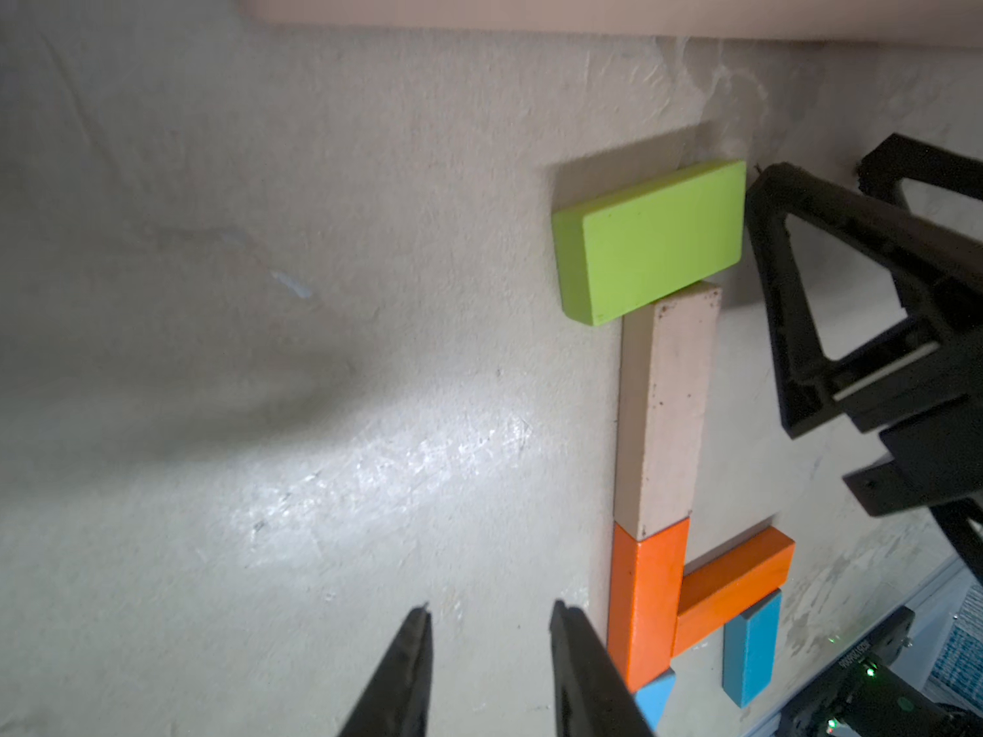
Q: In gripper-forward terms, how far away is the blue block @ (750, 636) from the tips? Tell me briefly.
A: Something like 10.0 centimetres.
Q: sideways and vertical correction to aim the gripper at the tan wooden block @ (671, 328)? Tell me briefly.
A: 5.2 centimetres right and 4.1 centimetres up, then it's aligned.
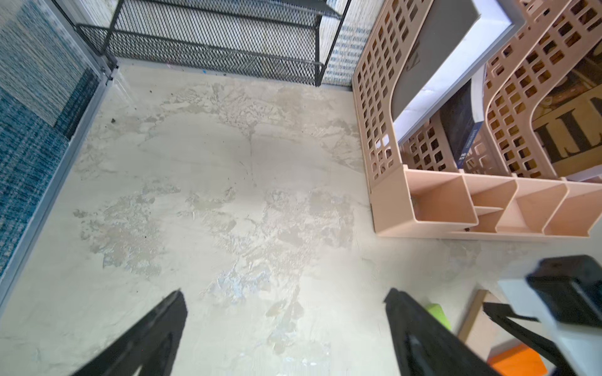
Q: In gripper-forward terms, how far away is the orange block from the tips? Tell me briefly.
A: Something like 8.6 centimetres.
Q: sideways and vertical correction to aim the gripper at the orange block? Tell me briefly.
A: 29.9 centimetres right and 23.5 centimetres down, then it's aligned.
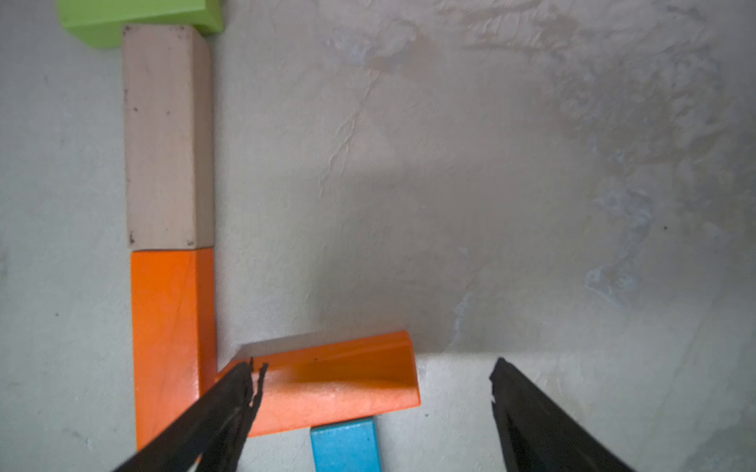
Q: In gripper-forward terms, how far away is the orange block @ (171, 276) from the tips? Tell me briefly.
A: Something like 3.3 centimetres.
Q: sideways and vertical correction to aim the gripper at the short lime-green block @ (93, 20)? Tell me briefly.
A: 12.0 centimetres left and 11.3 centimetres up, then it's aligned.
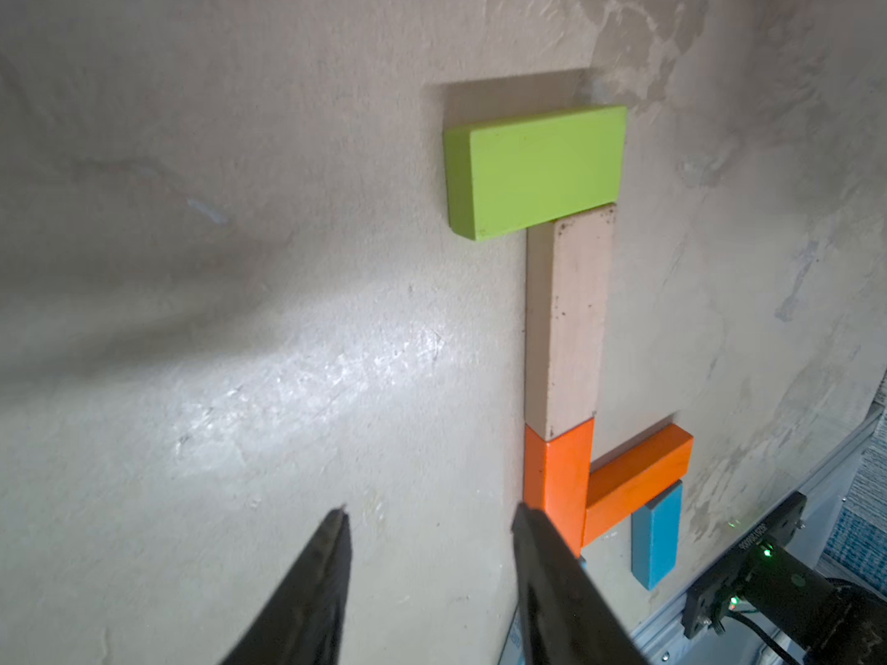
Q: In gripper-forward terms, how far away is the blue block @ (658, 518) from the tips? Tell me briefly.
A: Something like 10.6 centimetres.
Q: sideways and vertical correction to aim the gripper at the green block @ (535, 167)? Tell me briefly.
A: 2.6 centimetres right and 6.6 centimetres up, then it's aligned.
